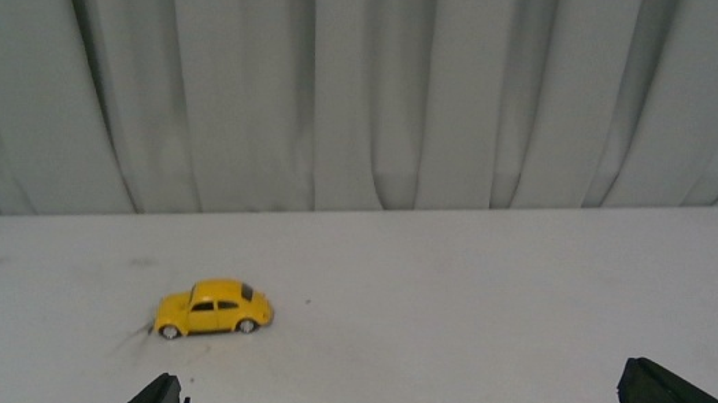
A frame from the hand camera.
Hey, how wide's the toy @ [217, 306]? 4.6 centimetres
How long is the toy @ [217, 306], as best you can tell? 9.9 centimetres
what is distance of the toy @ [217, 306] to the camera 48.7 centimetres
